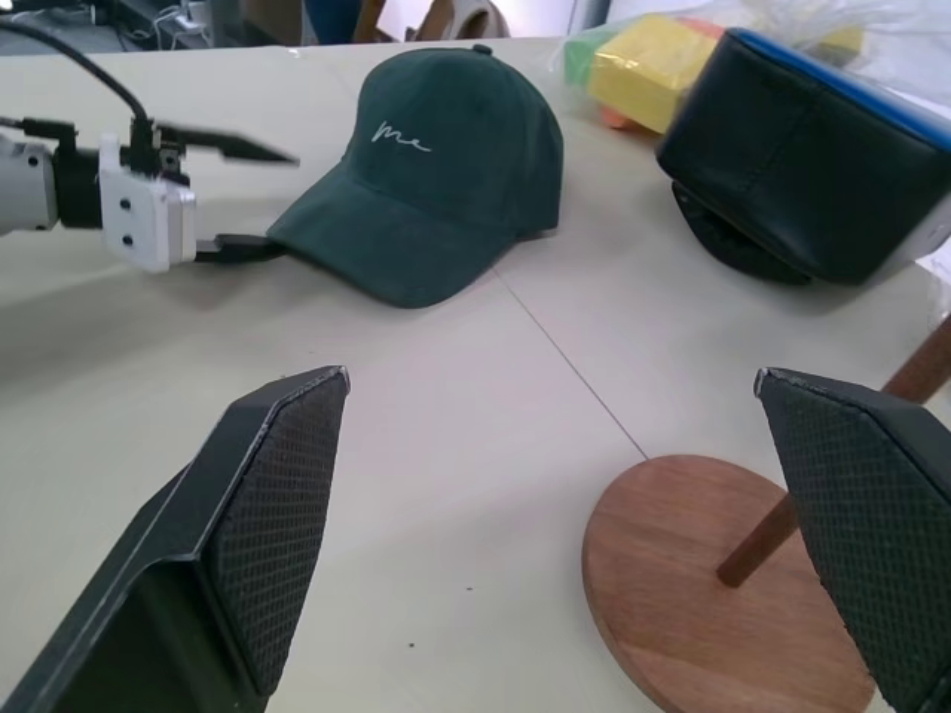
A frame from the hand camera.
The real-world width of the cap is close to 15 centimeters.
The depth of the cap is 42 centimeters.
